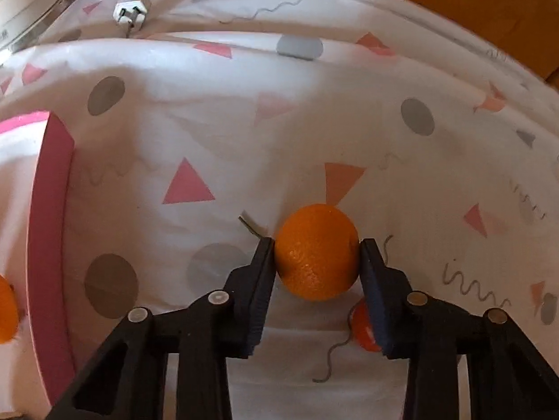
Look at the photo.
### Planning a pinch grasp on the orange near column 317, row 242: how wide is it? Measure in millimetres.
33

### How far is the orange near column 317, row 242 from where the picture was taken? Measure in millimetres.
99

